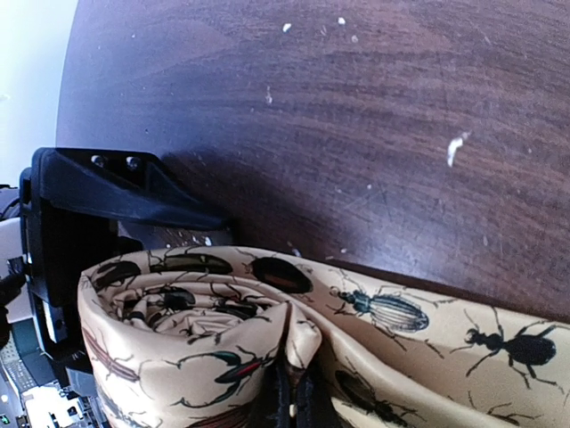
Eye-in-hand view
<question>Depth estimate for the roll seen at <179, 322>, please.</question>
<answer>3.4 inches</answer>
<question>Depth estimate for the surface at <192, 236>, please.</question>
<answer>5.3 inches</answer>
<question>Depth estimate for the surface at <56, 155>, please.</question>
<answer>3.5 inches</answer>
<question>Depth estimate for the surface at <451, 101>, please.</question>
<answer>2.4 inches</answer>
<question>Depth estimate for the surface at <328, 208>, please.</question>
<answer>3.4 inches</answer>
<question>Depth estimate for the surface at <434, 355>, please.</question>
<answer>2.6 inches</answer>
